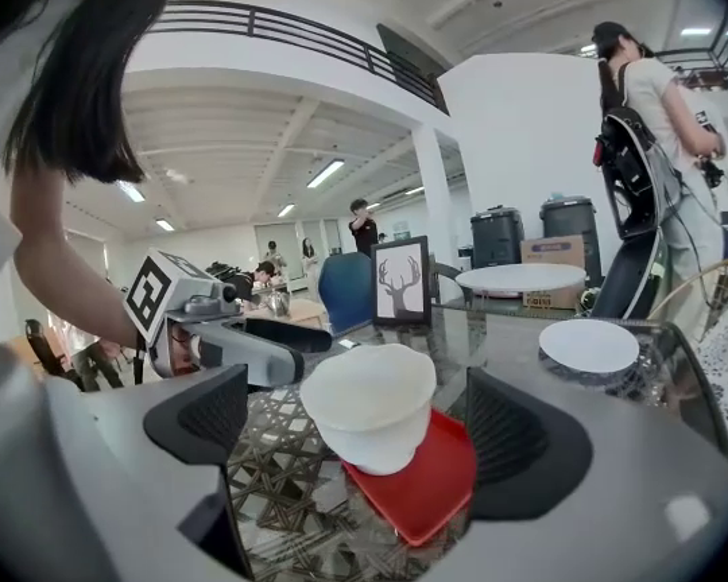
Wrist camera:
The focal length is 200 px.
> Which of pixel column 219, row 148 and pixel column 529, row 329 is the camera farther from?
pixel column 219, row 148
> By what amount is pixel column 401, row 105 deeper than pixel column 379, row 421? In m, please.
1.73 meters
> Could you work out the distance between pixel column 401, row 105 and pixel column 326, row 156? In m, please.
1.64 meters
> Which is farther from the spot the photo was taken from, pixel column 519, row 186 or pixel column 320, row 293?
pixel column 519, row 186
